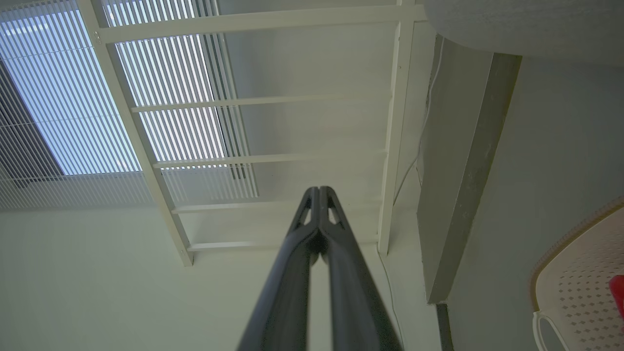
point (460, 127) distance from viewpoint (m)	0.676
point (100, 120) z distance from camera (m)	1.045
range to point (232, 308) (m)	0.974
